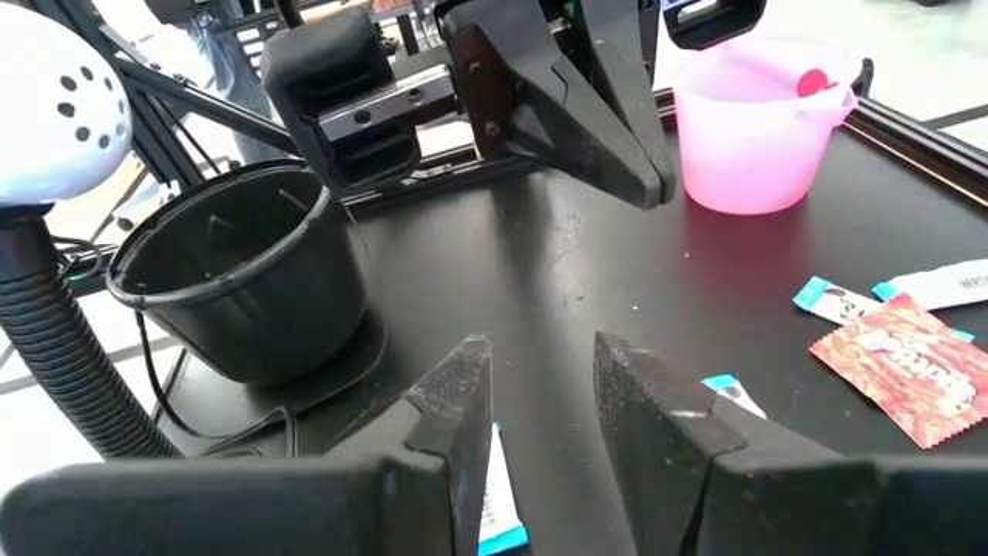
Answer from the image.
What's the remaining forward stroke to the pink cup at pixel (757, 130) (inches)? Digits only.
12.4
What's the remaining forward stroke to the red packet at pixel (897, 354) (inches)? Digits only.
7.2
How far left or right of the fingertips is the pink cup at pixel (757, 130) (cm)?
right: 19.9
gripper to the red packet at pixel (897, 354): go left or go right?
right
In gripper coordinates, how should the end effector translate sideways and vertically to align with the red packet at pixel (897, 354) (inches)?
right: 9.7, then down: 4.1
